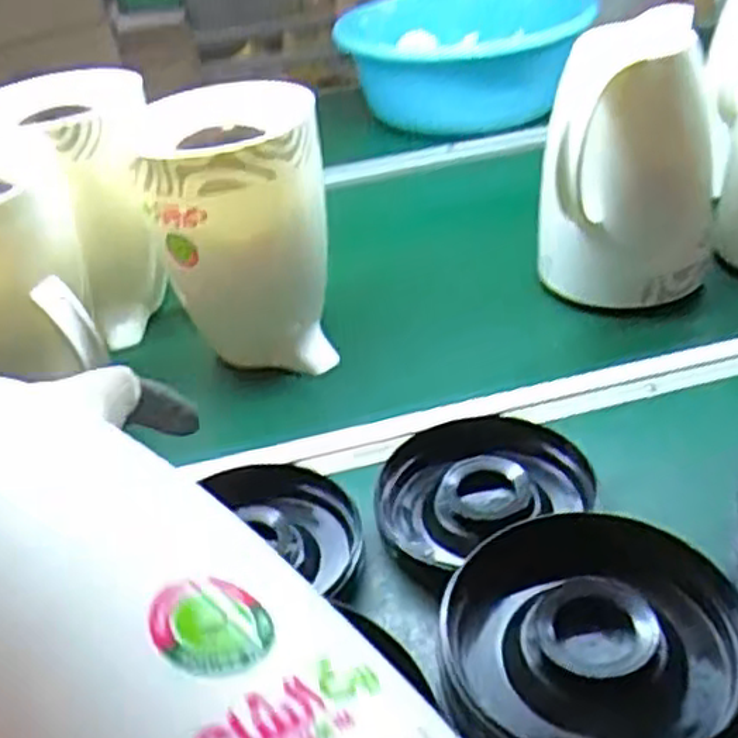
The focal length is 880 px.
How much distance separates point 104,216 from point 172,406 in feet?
1.497

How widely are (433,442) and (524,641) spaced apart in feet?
0.766

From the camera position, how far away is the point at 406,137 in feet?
4.029

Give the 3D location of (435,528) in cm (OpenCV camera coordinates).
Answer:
(4.8, 11.5, 63.3)

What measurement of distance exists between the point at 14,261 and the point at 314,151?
248mm

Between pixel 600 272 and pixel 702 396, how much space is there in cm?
15.9

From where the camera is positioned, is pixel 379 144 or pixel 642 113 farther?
pixel 379 144

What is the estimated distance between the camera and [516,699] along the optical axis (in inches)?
17.52

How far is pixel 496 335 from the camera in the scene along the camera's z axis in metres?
1.104

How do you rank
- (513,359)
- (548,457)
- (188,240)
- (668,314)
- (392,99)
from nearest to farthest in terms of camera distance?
(548,457), (188,240), (668,314), (513,359), (392,99)

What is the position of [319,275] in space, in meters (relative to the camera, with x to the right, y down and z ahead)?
(-0.046, -0.086, 0.808)

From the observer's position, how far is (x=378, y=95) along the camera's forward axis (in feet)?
3.951

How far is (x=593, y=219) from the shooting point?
2.586 ft

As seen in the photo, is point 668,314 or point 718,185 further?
point 718,185

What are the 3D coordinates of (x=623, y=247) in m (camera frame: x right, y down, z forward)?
(0.234, -0.112, 0.805)

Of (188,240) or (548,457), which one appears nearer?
(548,457)

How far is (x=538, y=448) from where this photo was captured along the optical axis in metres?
0.661

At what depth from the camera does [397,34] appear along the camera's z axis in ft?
4.382

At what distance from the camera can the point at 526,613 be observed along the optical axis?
48.1cm

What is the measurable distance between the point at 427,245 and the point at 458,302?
0.085m

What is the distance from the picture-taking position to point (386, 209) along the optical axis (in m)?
1.150

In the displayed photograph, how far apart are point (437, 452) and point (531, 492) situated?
0.088 metres

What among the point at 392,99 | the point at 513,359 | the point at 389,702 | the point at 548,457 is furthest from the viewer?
the point at 392,99
